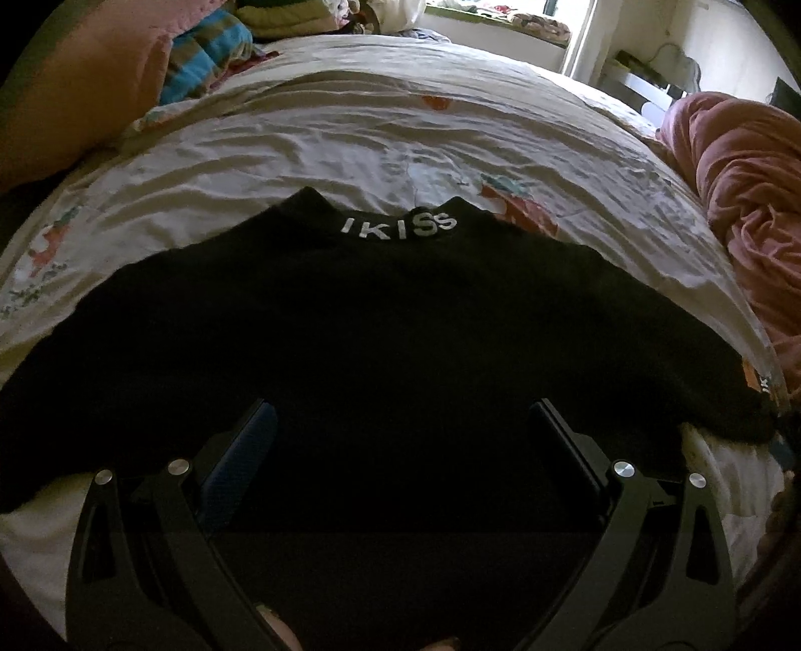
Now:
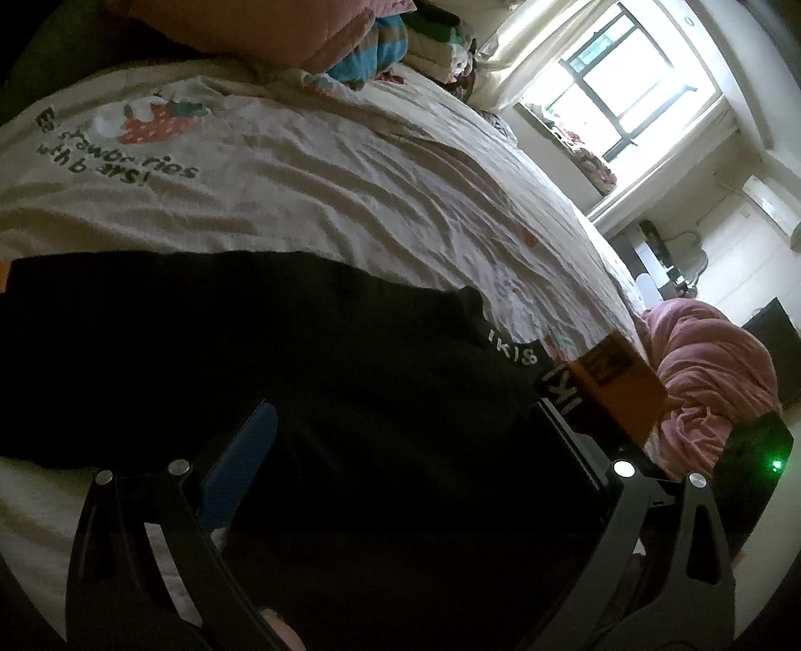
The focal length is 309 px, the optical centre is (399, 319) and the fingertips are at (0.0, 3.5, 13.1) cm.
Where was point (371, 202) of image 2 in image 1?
[200, 180]
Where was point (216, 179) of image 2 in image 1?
[79, 256]
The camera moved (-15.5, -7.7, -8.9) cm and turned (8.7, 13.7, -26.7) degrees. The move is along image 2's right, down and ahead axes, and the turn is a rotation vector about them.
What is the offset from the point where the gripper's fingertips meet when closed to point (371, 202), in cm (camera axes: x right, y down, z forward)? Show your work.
Same point in image 1: (200, 180)
Lens distortion: too large to triangulate
Estimated depth ≈ 32.0 cm
Right of the camera ≈ -3.1 cm
Down from the camera ≈ -12.7 cm
From the fingertips = (right, down, depth) - fingertips = (-3.1, -12.7, 32.0) - (0.0, 3.5, 13.1) = (-3.1, -16.2, 18.9) cm
If I closed now, would that point be between the fingertips? no
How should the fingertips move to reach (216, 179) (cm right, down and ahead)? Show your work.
Same point in image 1: (79, 256)
Lens distortion: too large to triangulate
Estimated depth ≈ 21.5 cm
Right of the camera ≈ -16.1 cm
Down from the camera ≈ -12.3 cm
From the fingertips = (right, down, depth) - fingertips = (-16.1, -12.3, 21.5) - (0.0, 3.5, 13.1) = (-16.1, -15.8, 8.4) cm
If I closed now, would that point be between the fingertips? no
